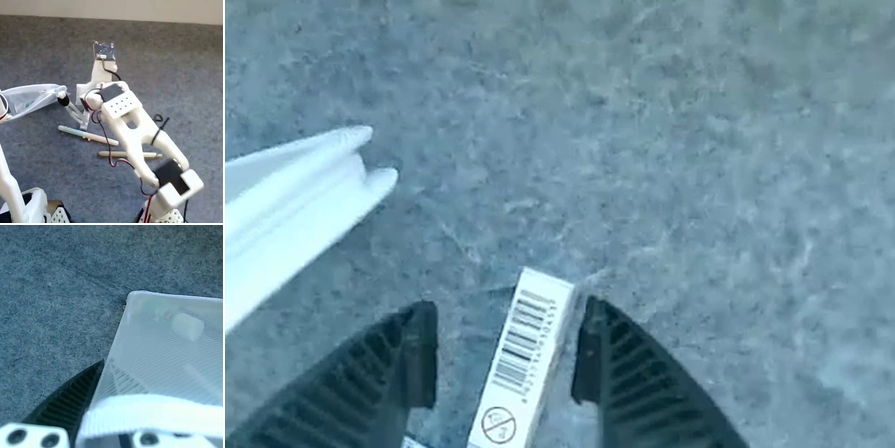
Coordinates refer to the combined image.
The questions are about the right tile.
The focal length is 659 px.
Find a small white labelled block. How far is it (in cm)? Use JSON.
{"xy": [515, 391], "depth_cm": 18.3}
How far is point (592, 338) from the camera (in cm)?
11.7
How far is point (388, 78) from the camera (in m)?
0.223
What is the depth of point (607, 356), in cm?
11.1
